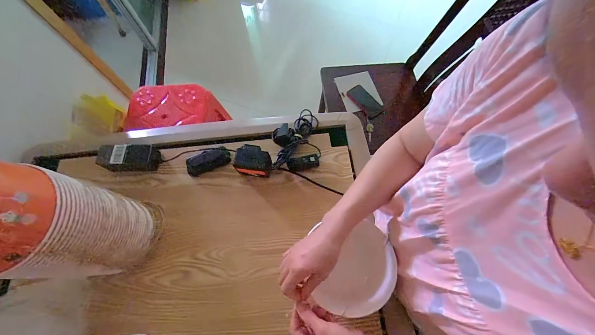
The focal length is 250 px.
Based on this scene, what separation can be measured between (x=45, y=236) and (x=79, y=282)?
287 mm

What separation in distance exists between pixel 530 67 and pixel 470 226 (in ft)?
0.515

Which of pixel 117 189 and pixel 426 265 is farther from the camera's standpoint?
pixel 117 189

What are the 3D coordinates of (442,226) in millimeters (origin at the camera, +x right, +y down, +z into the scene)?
(169, 69, 296)

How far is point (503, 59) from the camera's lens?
0.228 m

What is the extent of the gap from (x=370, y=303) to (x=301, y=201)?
264 mm

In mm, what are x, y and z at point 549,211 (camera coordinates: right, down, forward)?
(202, 36, 204)

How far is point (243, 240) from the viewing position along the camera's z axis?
586 millimetres

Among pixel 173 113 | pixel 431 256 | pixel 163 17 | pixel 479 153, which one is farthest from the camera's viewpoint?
pixel 163 17

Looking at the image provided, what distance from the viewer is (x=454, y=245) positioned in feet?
0.936

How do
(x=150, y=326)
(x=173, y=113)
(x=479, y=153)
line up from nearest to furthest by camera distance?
(x=479, y=153)
(x=150, y=326)
(x=173, y=113)

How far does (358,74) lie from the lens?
1.139 metres

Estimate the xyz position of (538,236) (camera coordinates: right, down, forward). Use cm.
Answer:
(20.2, 5.8, 21.3)

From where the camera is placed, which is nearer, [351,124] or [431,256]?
[431,256]

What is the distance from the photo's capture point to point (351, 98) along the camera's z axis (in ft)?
3.618

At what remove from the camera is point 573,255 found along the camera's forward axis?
19.1cm

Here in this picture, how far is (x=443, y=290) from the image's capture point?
0.306 metres

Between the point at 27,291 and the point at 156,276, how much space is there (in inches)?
9.06

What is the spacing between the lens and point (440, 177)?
0.299 m

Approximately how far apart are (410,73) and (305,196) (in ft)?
2.756

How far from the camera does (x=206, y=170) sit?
0.645 metres

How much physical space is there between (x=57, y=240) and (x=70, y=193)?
0.080 m

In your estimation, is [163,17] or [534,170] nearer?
[534,170]
